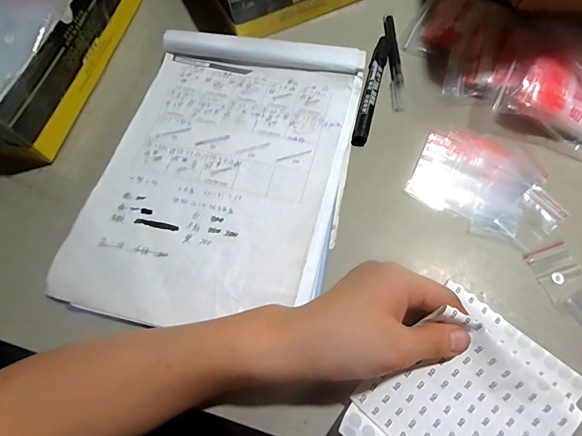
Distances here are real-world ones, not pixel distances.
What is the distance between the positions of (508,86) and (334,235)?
0.218 meters

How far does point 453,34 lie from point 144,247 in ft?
1.238

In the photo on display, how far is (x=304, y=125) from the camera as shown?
370 mm

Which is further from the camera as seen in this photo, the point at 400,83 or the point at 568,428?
the point at 400,83

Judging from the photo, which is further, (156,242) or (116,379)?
(156,242)

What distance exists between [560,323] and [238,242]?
27.3cm

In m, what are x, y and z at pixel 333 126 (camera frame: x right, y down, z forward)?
(0.042, -0.091, 0.366)

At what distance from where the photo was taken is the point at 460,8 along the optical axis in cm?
40.0

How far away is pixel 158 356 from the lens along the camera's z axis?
24.4 cm

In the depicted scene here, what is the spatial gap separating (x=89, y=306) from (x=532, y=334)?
0.354 meters

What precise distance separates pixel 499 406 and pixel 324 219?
192 millimetres

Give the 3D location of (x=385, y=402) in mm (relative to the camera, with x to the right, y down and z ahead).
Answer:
(68, 131, 260)

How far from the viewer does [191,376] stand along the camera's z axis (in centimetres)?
23.5

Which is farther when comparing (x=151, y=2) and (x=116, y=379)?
(x=151, y=2)

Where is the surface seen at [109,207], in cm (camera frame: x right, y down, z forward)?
(-16.4, -1.0, 34.7)

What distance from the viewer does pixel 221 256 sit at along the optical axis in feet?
1.067

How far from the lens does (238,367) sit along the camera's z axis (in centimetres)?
22.4

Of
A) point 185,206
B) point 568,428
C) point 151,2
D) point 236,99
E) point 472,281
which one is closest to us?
point 568,428

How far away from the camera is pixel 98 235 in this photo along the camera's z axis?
1.100 feet

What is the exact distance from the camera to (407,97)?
0.383 m

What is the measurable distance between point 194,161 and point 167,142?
1.38 inches

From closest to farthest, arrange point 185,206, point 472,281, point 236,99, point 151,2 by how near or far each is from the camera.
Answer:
point 472,281, point 185,206, point 236,99, point 151,2

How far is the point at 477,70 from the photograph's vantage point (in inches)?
14.49
